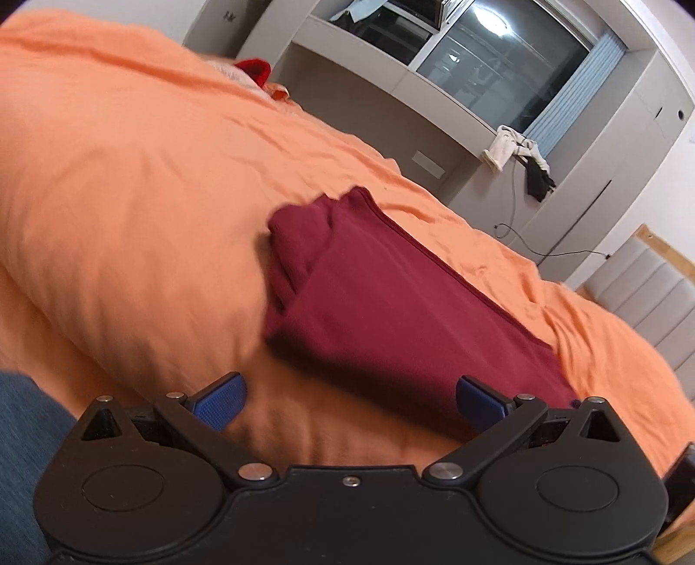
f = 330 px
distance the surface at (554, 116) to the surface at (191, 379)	2691 mm.
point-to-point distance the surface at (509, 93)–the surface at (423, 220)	2502 mm.
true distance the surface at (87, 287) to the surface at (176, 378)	70 mm.
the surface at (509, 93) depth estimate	2108 mm.
